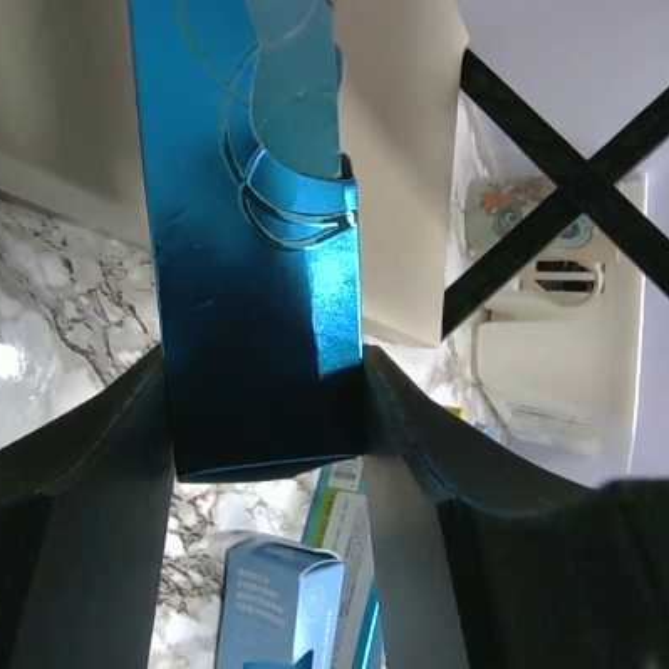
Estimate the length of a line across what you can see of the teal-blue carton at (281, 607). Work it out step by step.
Physical size: about 4.7 cm
Edge pixels: (223, 601), (337, 613)
Size in pixels = sqrt((337 - 223)^2 + (613 - 601)^2) = 115 px
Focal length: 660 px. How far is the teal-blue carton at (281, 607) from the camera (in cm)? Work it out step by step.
Distance = focal length * physical size / size in pixels = 660 * 4.7 / 115 = 27.0 cm
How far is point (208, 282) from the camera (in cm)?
12.3
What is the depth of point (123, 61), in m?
0.170
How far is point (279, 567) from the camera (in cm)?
25.8
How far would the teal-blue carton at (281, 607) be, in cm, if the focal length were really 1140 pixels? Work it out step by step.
Distance = focal length * physical size / size in pixels = 1140 * 4.7 / 115 = 46.6 cm
